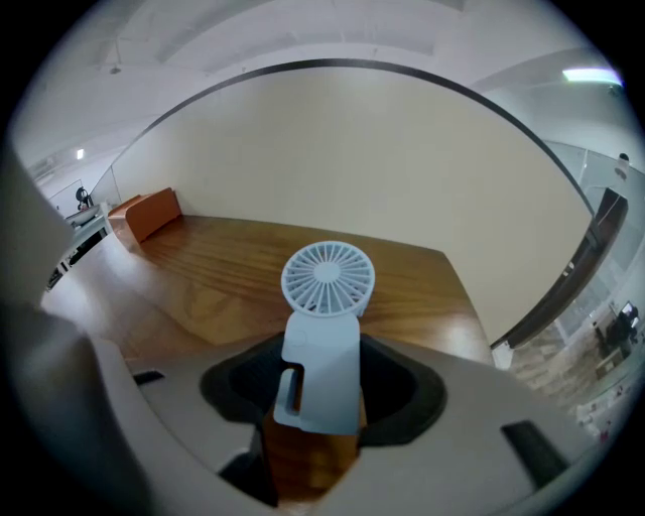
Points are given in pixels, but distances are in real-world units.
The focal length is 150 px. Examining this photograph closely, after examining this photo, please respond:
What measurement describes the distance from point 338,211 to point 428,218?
0.149 m

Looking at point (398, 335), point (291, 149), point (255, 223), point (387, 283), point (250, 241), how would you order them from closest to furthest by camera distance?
point (398, 335) → point (387, 283) → point (291, 149) → point (250, 241) → point (255, 223)

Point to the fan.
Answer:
(328,277)

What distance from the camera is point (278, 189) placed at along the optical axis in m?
0.240

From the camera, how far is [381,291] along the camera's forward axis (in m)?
0.168

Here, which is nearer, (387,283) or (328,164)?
(387,283)

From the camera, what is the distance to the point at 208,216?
11.93 inches

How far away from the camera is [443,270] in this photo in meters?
0.205

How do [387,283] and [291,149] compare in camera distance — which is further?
[291,149]

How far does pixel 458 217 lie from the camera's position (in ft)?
0.649

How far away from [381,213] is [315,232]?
0.113m

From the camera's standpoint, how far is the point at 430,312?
0.145 m

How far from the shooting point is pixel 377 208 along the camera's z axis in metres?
0.225

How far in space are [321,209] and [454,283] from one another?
23.8 cm

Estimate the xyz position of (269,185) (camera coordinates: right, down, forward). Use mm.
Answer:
(-93, -124, 238)

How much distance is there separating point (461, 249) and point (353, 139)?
0.263m

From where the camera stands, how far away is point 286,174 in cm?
22.3

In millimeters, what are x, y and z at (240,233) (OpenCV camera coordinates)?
(-150, -45, 252)
